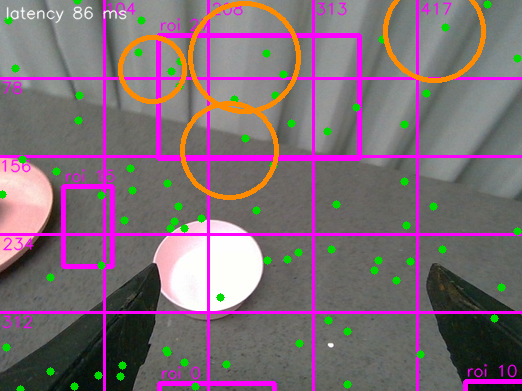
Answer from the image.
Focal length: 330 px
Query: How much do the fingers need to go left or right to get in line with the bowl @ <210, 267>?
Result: Left by 2.8in
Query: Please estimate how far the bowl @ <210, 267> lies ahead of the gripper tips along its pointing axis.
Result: About 9.2in
